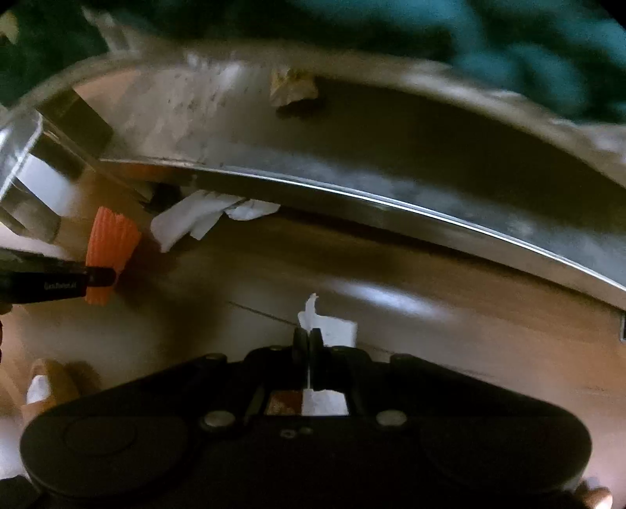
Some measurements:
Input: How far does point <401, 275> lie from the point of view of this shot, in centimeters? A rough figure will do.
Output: 24 cm from the camera.
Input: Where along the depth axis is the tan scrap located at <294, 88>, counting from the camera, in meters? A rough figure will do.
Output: The camera is 0.14 m from the tan scrap located at <294, 88>.
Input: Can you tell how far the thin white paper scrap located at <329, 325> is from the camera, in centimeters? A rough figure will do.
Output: Estimated at 22 cm.
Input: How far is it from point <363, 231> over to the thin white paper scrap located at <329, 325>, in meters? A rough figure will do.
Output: approx 0.09 m
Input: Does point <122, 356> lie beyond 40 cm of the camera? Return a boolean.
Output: False
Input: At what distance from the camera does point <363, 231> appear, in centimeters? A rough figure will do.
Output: Its depth is about 25 cm.
